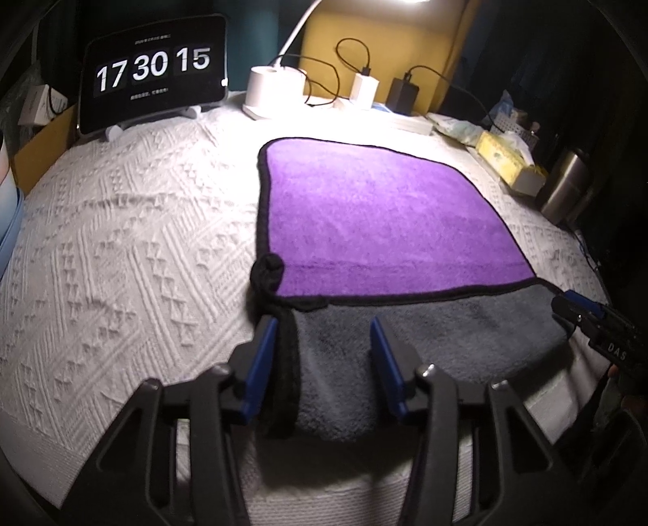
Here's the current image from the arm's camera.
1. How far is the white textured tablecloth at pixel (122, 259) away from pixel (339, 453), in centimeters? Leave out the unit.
18.7
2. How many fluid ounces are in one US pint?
16 fluid ounces
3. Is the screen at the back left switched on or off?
Switched on
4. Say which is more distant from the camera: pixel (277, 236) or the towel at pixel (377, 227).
towel at pixel (377, 227)
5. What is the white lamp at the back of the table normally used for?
It is used to light up a desk or table.
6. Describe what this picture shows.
Black grippers with blue pads reach towards a purple and grey cloth on a white textured table cover, with a clock display, a lamp and plugged-in chargers behind it.
